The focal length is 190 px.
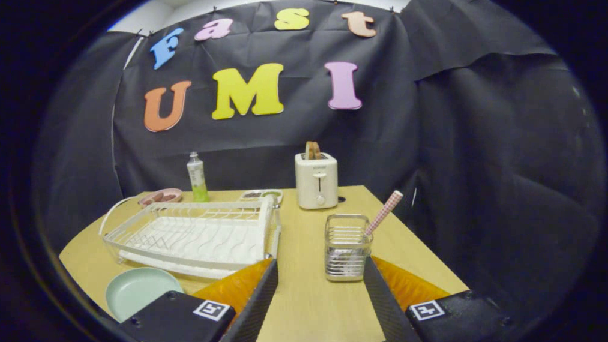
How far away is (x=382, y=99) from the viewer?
89.5 cm

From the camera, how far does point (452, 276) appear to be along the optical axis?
0.201 m

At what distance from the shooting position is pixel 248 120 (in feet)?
2.792

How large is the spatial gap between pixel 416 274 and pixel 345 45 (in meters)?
1.156

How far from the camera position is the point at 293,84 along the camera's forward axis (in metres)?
0.843

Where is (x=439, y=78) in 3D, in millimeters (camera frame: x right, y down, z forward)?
(603, -521, 626)

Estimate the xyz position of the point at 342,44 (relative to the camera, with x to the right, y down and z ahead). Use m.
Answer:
(0.180, -0.809, 0.819)

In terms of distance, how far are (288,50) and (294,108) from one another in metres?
0.392

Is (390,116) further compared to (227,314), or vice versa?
(390,116)

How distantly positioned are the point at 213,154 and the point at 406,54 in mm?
1223

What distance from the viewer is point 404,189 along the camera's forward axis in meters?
0.955

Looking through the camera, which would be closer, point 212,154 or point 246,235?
point 246,235

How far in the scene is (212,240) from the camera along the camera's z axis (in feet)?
1.240

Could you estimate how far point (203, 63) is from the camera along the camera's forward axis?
75.3cm

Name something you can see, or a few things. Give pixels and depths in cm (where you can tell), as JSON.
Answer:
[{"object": "table", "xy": [306, 319], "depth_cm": 17.5}, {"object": "dish rack", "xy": [192, 235], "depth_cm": 39.2}, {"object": "basket", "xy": [346, 247], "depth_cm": 24.6}, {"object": "spoon", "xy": [384, 211], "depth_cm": 24.3}, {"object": "plate", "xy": [141, 290]}]

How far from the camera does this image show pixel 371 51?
0.833m

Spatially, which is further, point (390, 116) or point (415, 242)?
point (390, 116)

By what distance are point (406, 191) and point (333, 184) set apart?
62.0 centimetres
